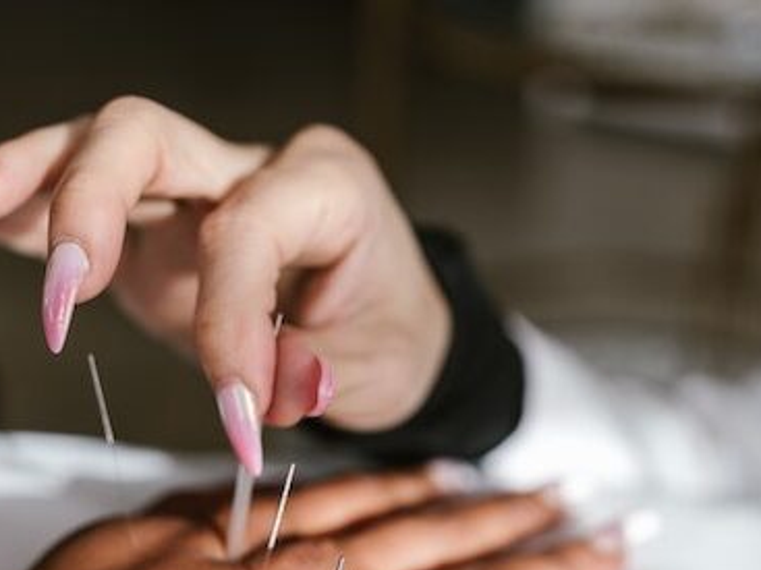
Q: Depth-wise, the acupuncture needle located at (x=243, y=494) or the black shirt cuff: which comes first?
A: acupuncture needle
Q: Width of the black shirt cuff please. Measure in cm. Roughly is fine. Leave out the unit.
A: 6
Q: How long is the acupuncture needle located at (x=243, y=494) in reality? Measure in cm. Roughly is fine. Leave out the unit.
A: 6
Q: What distance is the long acrylic nail located at (x=63, y=291) from the camera at? Measure in cm. Roughly is fine. Leave out the unit.
A: 45
